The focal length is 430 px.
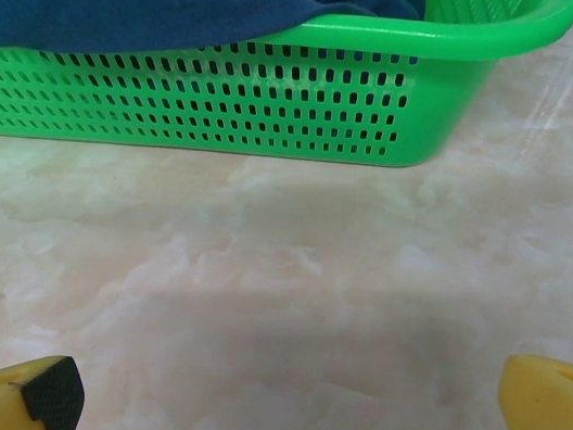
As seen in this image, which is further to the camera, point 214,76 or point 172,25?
point 214,76

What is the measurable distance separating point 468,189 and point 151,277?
17.0 centimetres

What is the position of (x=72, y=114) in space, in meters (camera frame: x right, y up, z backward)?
(-0.117, 0.055, -0.232)

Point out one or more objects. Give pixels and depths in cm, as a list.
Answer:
- basket (267, 102): 20.3 cm

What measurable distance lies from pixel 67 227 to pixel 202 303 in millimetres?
88

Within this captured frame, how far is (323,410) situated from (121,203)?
0.148 metres

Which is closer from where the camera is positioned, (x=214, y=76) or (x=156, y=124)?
(x=214, y=76)

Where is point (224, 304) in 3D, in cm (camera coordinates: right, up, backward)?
(-2.7, -3.9, -18.8)

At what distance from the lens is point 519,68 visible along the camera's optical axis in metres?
0.306

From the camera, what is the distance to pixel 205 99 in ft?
0.678

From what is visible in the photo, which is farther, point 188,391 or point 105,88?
point 105,88

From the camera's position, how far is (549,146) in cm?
25.2

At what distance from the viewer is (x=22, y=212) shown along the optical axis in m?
0.227

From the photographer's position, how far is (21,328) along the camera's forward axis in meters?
0.182

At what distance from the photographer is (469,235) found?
21.0 cm

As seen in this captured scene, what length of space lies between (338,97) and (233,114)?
53 millimetres

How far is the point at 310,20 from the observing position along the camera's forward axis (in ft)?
0.491

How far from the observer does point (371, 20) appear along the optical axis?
0.151 meters
